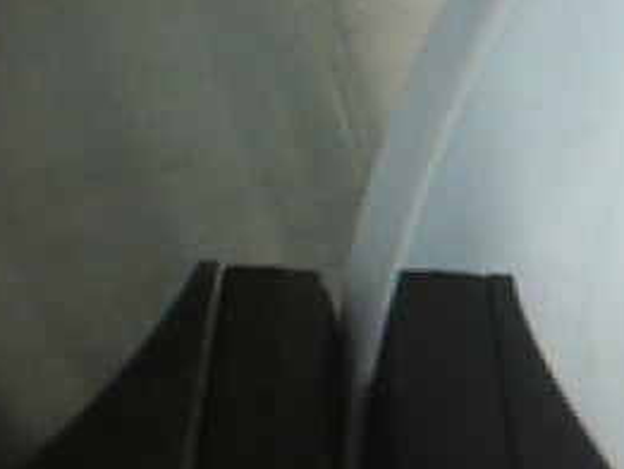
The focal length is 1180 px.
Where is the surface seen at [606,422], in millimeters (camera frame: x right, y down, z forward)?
(36, 23, 148)

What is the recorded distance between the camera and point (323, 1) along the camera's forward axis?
22.5 centimetres

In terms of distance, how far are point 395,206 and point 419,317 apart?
12 millimetres

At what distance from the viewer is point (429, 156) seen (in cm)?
11.2

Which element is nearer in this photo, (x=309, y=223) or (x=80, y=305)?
(x=80, y=305)

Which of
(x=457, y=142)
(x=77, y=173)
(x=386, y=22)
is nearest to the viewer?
(x=457, y=142)

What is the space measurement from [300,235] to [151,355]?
0.135 metres

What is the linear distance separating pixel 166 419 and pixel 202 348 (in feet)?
0.039

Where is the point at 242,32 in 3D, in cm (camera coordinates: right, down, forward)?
(-1.3, -3.8, 21.9)

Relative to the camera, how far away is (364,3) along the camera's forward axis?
231 mm

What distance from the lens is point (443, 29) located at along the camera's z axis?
113mm

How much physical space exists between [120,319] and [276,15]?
63mm

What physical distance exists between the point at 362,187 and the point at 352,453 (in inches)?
5.94

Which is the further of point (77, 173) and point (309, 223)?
point (309, 223)

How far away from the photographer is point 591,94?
131 millimetres

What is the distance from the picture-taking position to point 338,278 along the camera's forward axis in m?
0.245

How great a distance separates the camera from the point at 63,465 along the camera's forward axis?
0.085 m

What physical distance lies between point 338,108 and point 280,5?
23 millimetres

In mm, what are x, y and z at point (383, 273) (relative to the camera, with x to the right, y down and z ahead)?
(7, 4, 110)

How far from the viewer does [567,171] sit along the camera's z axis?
5.27 inches

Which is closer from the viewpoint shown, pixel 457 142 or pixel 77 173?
pixel 457 142

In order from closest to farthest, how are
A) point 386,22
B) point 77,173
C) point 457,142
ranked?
1. point 457,142
2. point 77,173
3. point 386,22

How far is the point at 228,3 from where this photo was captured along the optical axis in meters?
0.216
